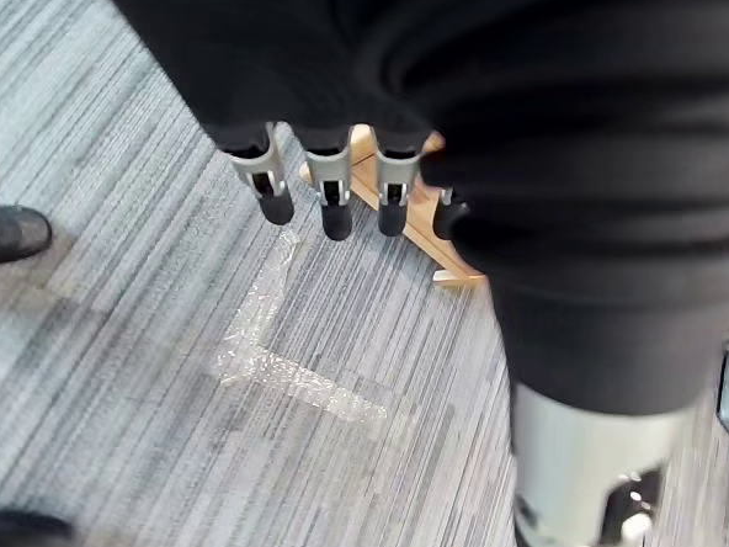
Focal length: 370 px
Query: Tell me: pixel (x=440, y=357) or pixel (x=111, y=351), which is nearer the camera?
Result: That's pixel (x=111, y=351).
Query: Is it more than 6 inches from the camera to pixel (x=520, y=451)? Answer yes or no.
Result: No
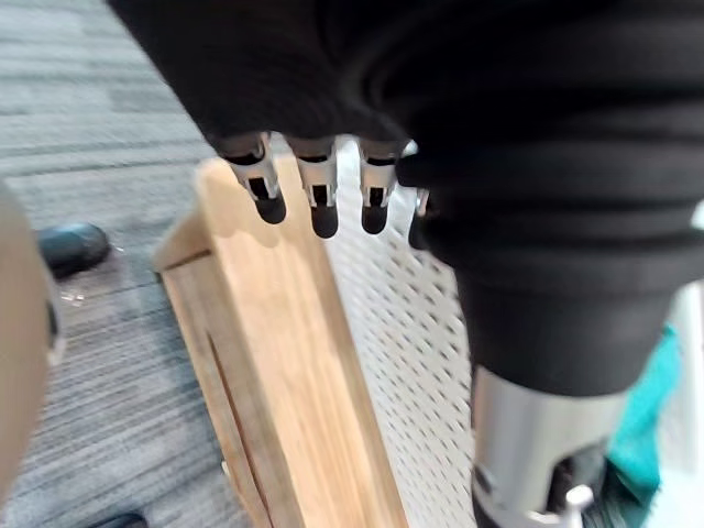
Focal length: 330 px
Query: Tell me: pixel (x=316, y=211) or pixel (x=149, y=129), which is nearer the camera?
Result: That's pixel (x=316, y=211).
Query: Is it more than 10 inches from the camera to pixel (x=119, y=474)? Answer yes or no.
Result: Yes
